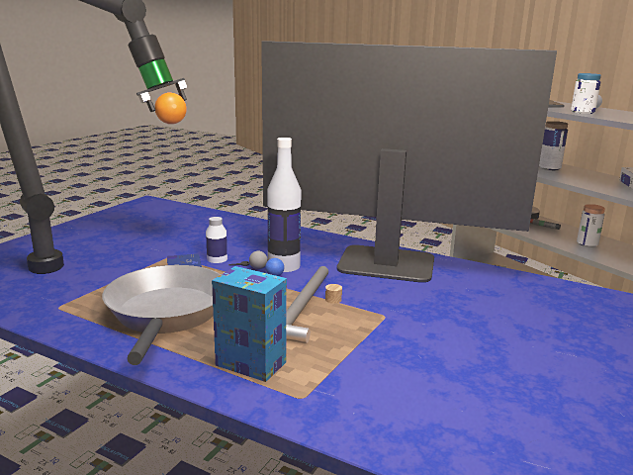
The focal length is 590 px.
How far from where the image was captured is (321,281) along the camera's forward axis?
1276mm

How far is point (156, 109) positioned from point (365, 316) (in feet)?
2.274

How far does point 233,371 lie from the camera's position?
0.965 m

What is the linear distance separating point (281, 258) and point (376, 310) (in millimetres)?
273

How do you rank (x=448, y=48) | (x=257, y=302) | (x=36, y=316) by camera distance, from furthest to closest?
(x=448, y=48), (x=36, y=316), (x=257, y=302)

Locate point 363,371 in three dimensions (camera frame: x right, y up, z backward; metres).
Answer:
(0.078, -0.223, -0.976)

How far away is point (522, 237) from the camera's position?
186.0cm

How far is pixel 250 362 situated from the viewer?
941 millimetres

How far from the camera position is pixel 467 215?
51.96 inches

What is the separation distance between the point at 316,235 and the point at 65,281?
637 mm

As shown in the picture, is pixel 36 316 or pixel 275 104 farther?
pixel 275 104

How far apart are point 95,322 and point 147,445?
839mm

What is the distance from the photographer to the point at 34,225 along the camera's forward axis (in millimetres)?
1284

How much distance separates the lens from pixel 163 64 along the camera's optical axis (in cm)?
137.1

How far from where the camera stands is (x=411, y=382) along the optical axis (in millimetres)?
949

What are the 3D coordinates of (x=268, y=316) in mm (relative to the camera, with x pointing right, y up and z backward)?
(-74, -122, -907)

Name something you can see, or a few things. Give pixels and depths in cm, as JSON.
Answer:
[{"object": "ball", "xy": [274, 266], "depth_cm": 130.1}, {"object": "box", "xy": [249, 322], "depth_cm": 91.6}, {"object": "monitor", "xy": [407, 138], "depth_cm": 129.3}, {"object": "pan", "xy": [160, 300], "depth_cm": 119.4}]

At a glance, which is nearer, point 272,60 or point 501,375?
point 501,375
